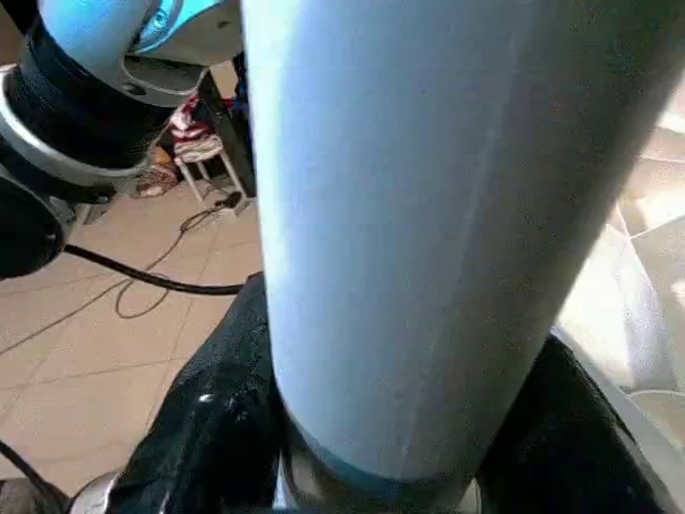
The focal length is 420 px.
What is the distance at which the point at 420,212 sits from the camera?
4.4cm

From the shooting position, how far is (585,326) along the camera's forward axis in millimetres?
278

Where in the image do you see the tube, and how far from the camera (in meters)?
(429, 214), 0.044 meters
